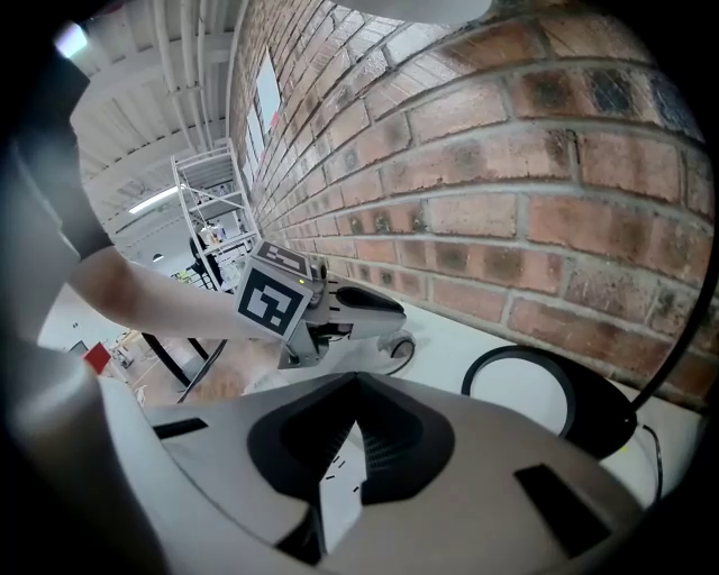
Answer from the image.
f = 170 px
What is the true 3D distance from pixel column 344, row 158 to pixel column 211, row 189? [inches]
roughly 100.4in

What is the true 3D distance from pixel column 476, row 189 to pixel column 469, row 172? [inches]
roughly 0.8in

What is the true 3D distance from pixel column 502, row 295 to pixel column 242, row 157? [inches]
roughly 70.8in

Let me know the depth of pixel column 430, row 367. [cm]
roughly 19.2cm

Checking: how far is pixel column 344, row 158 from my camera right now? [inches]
roughly 11.0in

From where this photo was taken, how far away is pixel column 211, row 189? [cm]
roughly 162.5cm

